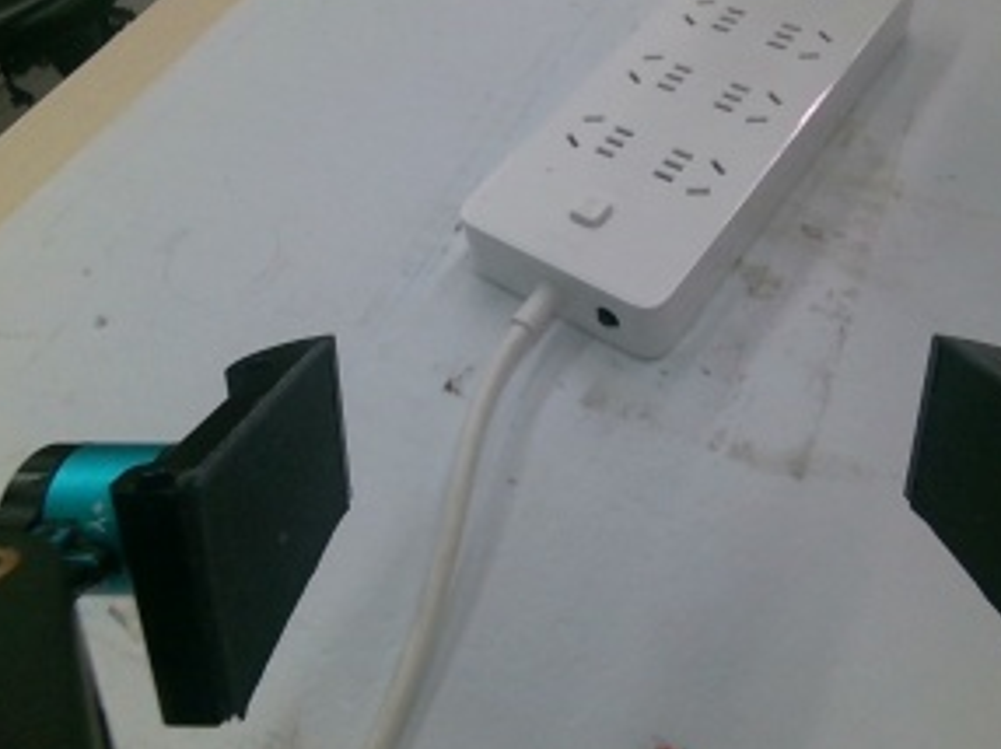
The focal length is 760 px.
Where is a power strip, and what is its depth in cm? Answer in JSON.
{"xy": [624, 204], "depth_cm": 26.2}
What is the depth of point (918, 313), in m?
0.257
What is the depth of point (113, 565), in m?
0.075
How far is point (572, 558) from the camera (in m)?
0.223
